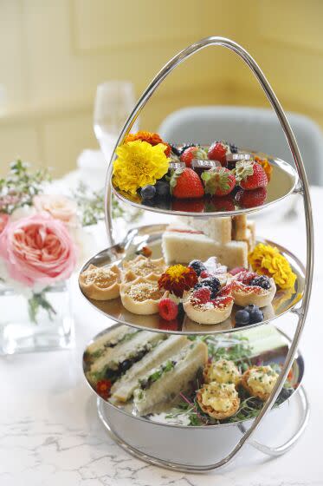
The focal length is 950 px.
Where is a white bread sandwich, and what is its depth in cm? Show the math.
Location: (123, 356)
Opposite edges: (88, 379), (163, 334)
Size in the image = √((163 - 88)² + (379 - 334)²) = 87 px
Actual size ≈ 9.7 cm
Depth = focal length · actual size / size in the image = 950 · 9.7 / 87 = 105.9 cm
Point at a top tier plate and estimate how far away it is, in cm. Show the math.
Location: (216, 204)
Opposite edges: (120, 199), (297, 180)
Size in the image = √((297 - 120)² + (199 - 180)²) = 178 px
Actual size ≈ 17.3 cm
Depth = focal length · actual size / size in the image = 950 · 17.3 / 178 = 92.3 cm
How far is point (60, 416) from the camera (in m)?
1.01
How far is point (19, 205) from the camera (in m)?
1.10
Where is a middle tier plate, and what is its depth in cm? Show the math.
Location: (184, 324)
Opposite edges: (81, 270), (296, 303)
Size in the image = √((296 - 81)² + (303 - 270)²) = 218 px
Actual size ≈ 22.6 cm
Depth = focal length · actual size / size in the image = 950 · 22.6 / 218 = 98.5 cm
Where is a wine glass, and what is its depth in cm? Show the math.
Location: (112, 113)
Opposite edges: (106, 160), (119, 81)
Size in the image = √((119 - 106)² + (160 - 81)²) = 80 px
Actual size ≈ 11.3 cm
Depth = focal length · actual size / size in the image = 950 · 11.3 / 80 = 134.2 cm
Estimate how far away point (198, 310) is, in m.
0.93
